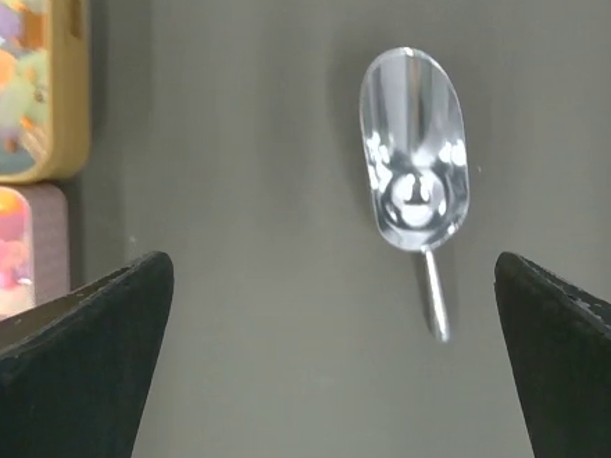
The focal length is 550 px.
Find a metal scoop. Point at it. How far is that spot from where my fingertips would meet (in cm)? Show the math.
Where the fingertips would meet: at (332, 261), depth ≈ 14.9 cm
Metal scoop: at (415, 163), depth ≈ 32.3 cm
Ahead = object depth - fingertip depth = 32.3 - 14.9 = 17.4 cm
Right of the fingertips ≈ 4.5 cm
Down from the fingertips ≈ -3.5 cm
Total distance = √(ahead² + right² + down²) = √(17.4² + 4.5² + (-3.5)²) = 18.3 cm
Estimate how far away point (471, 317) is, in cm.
35.8
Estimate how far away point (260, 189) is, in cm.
33.3
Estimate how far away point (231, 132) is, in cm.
32.9
